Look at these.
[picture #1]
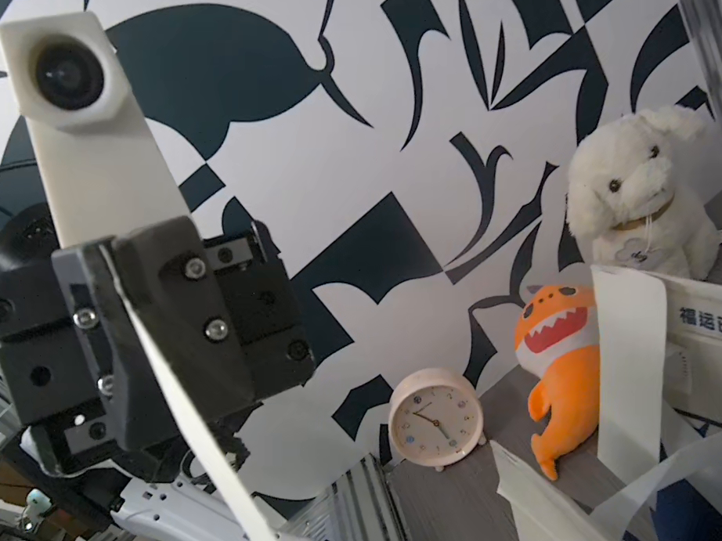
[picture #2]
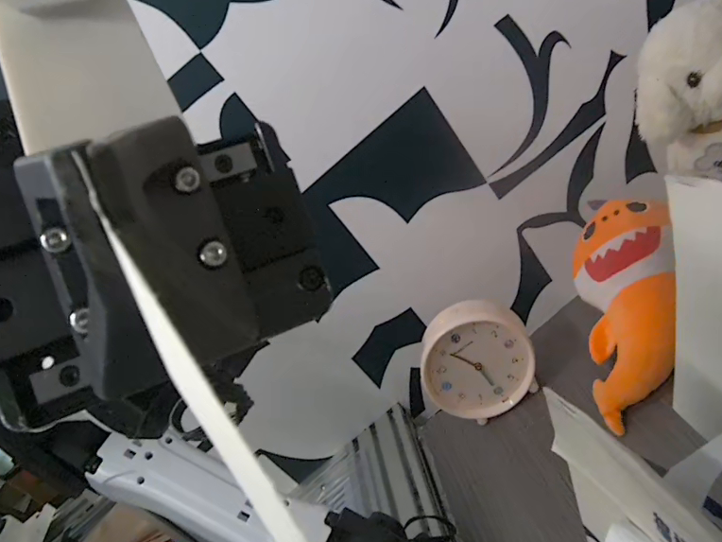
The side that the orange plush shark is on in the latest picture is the right.
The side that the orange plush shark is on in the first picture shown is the right.
